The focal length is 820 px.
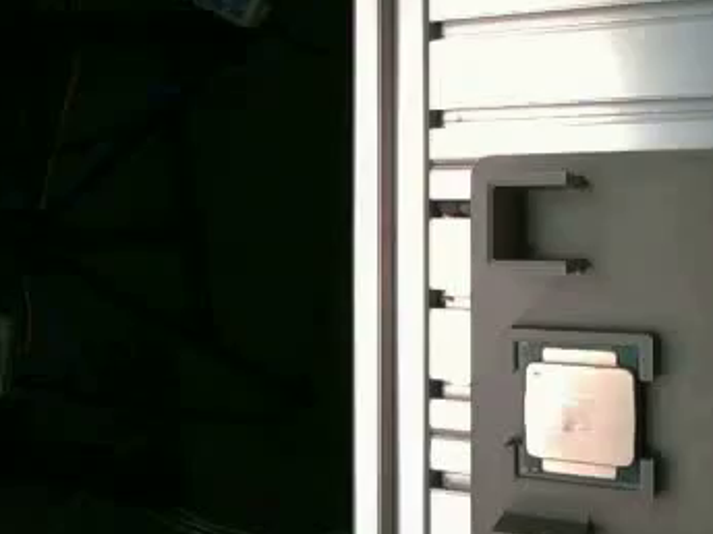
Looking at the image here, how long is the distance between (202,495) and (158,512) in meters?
0.084

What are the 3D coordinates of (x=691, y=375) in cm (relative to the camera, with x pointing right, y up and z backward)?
(11.7, -3.8, -28.8)

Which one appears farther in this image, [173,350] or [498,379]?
[173,350]

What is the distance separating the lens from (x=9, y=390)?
1375 mm

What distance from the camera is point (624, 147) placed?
300 mm

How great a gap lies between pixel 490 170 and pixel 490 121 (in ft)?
0.073

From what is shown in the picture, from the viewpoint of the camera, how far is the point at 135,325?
128.5 centimetres

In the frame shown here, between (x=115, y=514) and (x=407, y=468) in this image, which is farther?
(x=115, y=514)

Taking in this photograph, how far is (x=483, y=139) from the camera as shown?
1.037 ft

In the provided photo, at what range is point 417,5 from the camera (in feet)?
1.044

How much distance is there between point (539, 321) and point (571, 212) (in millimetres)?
42

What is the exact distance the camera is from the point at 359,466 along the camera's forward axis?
0.334 metres

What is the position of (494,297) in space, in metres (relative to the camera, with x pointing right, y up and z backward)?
(0.052, -0.011, -0.310)

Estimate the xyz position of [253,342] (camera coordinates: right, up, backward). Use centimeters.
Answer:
(-14.8, -10.8, -121.1)

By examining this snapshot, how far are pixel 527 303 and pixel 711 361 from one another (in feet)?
0.218

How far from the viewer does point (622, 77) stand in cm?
29.9

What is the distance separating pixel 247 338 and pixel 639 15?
0.974m

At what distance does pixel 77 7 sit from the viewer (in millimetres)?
1289

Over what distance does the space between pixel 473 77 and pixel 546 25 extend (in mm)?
34

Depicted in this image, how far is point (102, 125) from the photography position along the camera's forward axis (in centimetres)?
128.8

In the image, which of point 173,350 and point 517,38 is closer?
point 517,38
